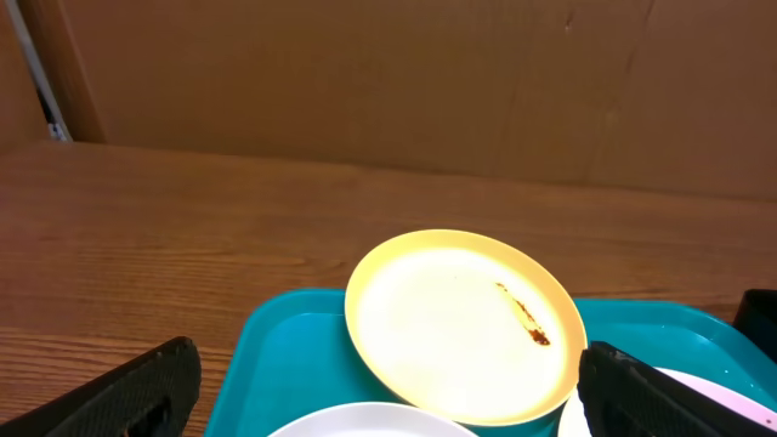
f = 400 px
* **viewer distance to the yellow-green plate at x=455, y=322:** 32.5 cm
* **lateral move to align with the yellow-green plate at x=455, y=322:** Right: 5.4 cm
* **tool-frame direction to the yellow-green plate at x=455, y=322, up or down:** Down
